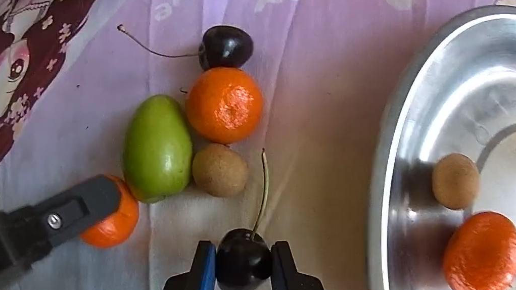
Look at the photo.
[request] Camera-to-cartoon-print cloth at (30, 86) range? A rough figure will do.
[reply] About 20 cm.
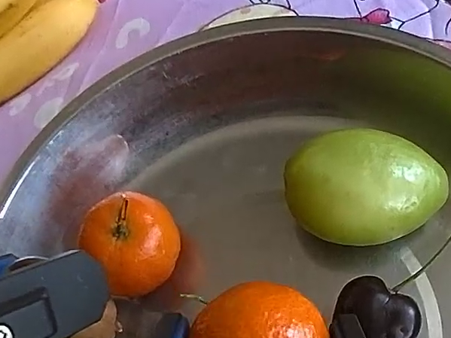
[request] Camera-to-dark cherry at (389, 317) range? A rough figure will do.
[reply] About 13 cm.
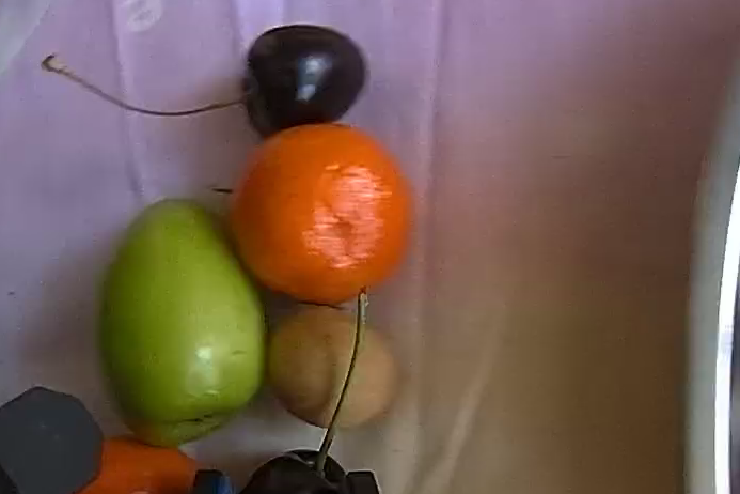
[request] Camera-to-dark fruit at (302, 72) range? A rough figure will do.
[reply] About 13 cm.
